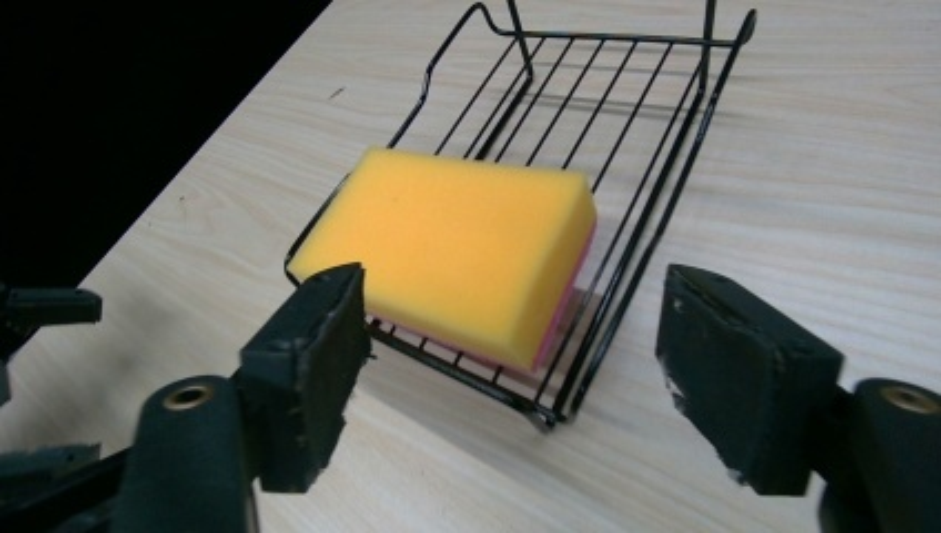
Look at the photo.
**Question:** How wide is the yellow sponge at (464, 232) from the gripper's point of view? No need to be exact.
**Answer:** About 0.07 metres.

